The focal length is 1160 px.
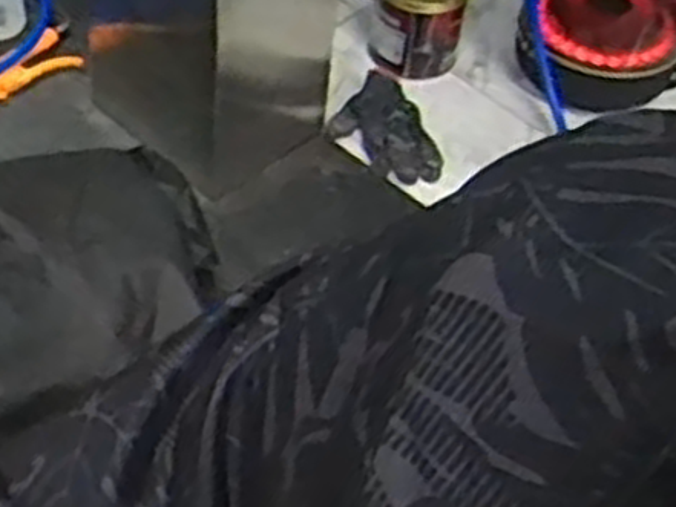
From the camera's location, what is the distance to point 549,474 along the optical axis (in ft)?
0.766

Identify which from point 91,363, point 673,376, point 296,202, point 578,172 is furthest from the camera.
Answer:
point 296,202

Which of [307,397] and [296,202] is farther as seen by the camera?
[296,202]

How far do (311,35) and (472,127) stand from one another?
0.246m

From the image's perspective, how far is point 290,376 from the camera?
304mm

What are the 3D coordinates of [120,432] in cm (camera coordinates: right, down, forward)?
(-6.7, 5.5, 35.7)

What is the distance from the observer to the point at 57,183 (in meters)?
1.066

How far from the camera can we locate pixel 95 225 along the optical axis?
1019 mm

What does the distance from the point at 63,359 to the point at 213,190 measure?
0.368 metres

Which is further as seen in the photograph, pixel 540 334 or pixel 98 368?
pixel 98 368

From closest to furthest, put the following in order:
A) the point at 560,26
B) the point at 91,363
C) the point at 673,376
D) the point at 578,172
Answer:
the point at 673,376, the point at 578,172, the point at 91,363, the point at 560,26

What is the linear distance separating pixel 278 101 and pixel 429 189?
224mm

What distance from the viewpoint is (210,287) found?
3.875 feet

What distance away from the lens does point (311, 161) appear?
52.55 inches

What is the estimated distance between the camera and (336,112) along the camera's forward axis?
1.404 meters

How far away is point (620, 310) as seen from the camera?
230 mm

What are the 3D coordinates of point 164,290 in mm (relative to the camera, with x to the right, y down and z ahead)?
(-151, 32, 1001)

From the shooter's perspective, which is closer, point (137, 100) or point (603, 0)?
point (137, 100)

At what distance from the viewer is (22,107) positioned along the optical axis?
135.3 cm

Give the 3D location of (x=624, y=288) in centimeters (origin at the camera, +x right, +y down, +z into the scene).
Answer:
(5.6, 0.7, 23.1)

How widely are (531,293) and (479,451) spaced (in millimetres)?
34

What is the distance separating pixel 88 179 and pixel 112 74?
304mm

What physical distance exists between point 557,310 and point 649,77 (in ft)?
4.176
